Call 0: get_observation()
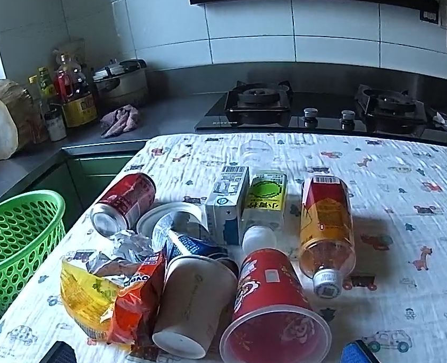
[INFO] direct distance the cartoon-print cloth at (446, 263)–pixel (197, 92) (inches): 45.5
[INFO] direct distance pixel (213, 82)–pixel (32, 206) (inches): 34.8
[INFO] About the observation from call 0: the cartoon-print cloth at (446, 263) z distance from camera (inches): 13.8
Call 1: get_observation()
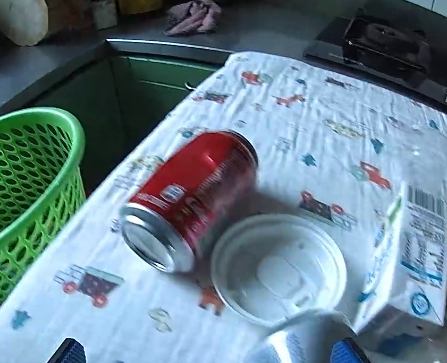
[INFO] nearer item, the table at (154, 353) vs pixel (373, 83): table at (154, 353)
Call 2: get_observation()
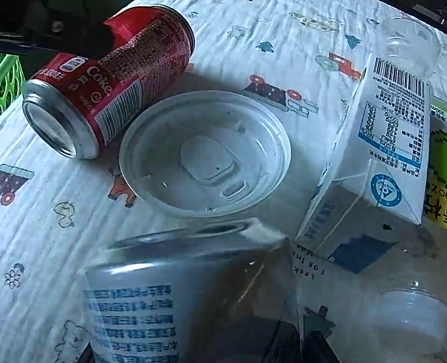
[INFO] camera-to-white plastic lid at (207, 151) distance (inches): 7.9
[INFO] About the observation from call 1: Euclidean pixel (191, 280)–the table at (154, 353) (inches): 2.4
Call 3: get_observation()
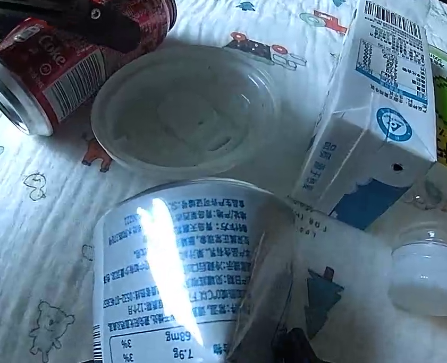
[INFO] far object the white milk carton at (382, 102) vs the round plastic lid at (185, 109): round plastic lid
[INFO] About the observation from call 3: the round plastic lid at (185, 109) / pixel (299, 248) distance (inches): 3.8
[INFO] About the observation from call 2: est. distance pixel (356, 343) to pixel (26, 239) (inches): 7.7
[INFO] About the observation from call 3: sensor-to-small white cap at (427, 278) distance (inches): 4.1
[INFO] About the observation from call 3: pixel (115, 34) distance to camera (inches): 5.7
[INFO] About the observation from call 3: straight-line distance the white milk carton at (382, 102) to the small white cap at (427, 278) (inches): 2.6
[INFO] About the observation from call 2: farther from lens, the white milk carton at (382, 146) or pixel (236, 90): pixel (236, 90)
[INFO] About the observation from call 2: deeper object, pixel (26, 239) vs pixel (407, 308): pixel (26, 239)
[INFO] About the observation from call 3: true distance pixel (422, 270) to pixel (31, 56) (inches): 7.5
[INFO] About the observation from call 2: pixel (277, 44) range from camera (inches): 11.1
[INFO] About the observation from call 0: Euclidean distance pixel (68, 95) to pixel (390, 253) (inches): 43.5
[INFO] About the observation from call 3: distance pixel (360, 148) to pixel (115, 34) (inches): 4.8
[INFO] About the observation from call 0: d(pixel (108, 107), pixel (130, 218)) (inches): 34.6
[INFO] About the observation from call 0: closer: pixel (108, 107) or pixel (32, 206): pixel (32, 206)
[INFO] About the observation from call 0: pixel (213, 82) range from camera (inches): 51.1
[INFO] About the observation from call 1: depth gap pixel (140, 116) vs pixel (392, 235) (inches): 24.4
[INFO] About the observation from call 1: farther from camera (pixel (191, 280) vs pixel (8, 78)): pixel (8, 78)
